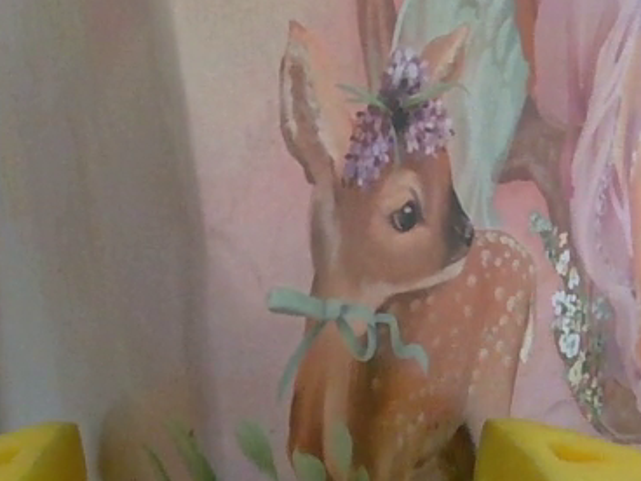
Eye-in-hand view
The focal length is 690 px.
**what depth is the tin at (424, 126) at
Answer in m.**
0.077 metres

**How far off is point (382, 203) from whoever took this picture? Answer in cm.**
7.5 centimetres

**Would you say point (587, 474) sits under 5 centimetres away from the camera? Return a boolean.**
False

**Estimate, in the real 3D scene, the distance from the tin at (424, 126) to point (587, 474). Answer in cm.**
4.1 centimetres

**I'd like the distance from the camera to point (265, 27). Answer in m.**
0.063 metres

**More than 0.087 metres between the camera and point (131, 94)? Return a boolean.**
False

